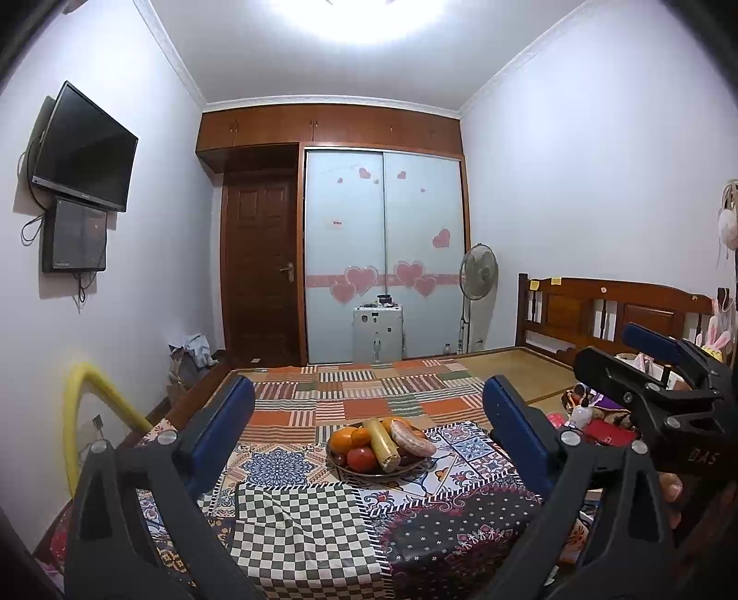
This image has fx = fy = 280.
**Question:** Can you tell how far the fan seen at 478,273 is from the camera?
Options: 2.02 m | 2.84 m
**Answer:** 2.02 m

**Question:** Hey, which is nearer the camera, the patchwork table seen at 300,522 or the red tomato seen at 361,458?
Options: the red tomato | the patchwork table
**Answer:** the patchwork table

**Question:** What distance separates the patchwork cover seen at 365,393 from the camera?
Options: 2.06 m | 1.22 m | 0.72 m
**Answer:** 1.22 m

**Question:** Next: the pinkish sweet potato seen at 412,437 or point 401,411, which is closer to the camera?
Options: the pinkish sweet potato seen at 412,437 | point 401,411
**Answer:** the pinkish sweet potato seen at 412,437

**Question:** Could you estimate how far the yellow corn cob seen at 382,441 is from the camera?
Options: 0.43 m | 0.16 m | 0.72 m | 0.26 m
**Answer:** 0.43 m

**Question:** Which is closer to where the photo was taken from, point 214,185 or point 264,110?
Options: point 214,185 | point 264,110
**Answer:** point 264,110

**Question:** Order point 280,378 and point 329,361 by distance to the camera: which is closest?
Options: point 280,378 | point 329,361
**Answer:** point 280,378

